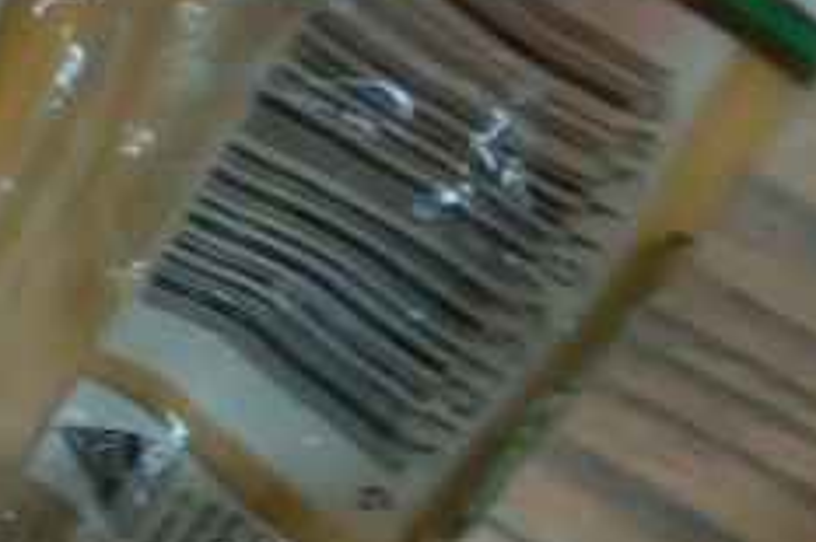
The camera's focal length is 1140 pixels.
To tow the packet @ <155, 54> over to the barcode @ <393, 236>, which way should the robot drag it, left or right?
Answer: right
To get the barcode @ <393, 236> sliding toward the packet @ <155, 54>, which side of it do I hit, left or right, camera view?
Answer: right
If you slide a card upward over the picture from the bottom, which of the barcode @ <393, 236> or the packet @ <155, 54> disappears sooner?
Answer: the barcode
